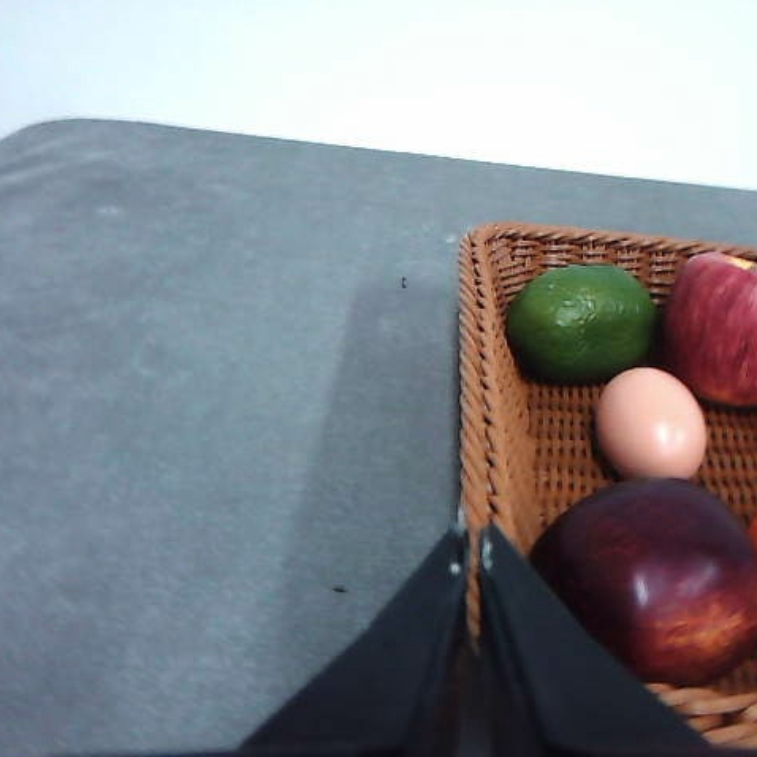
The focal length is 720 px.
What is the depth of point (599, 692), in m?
0.077
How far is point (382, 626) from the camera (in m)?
0.092
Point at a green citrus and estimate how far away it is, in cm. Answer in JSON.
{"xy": [582, 322], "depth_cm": 33.6}
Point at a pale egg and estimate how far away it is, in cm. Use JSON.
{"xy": [650, 422], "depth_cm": 28.8}
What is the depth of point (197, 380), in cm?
35.3
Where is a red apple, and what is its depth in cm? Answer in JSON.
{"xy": [743, 328], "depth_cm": 32.8}
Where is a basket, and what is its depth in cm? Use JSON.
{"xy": [499, 409], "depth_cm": 25.2}
